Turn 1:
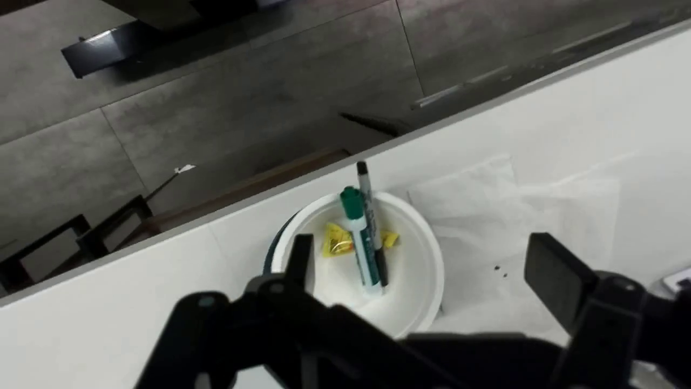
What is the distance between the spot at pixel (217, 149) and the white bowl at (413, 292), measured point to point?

101.1 centimetres.

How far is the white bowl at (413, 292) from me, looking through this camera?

38.7 centimetres.

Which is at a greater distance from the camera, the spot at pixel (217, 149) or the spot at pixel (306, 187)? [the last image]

The spot at pixel (217, 149).

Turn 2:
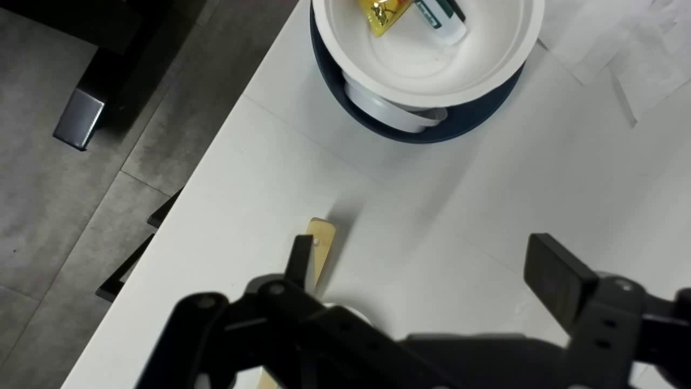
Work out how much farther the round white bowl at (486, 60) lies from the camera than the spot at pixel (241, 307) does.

18.7 centimetres.

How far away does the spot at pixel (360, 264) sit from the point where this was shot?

39.9 centimetres.

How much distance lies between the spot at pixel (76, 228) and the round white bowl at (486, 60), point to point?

127.5 centimetres.

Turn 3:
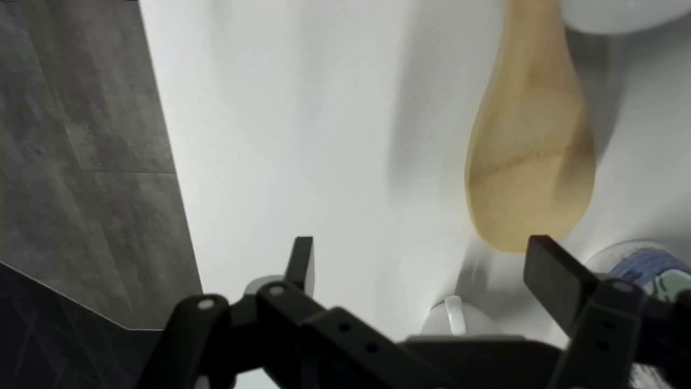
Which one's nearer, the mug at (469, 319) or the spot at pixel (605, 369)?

The spot at pixel (605, 369).

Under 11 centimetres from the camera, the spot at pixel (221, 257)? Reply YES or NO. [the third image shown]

NO.

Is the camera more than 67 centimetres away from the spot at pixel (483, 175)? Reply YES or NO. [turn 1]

NO.

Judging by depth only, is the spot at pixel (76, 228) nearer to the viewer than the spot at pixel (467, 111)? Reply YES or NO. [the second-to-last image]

NO.

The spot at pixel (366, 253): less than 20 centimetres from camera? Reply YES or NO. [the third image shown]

NO.

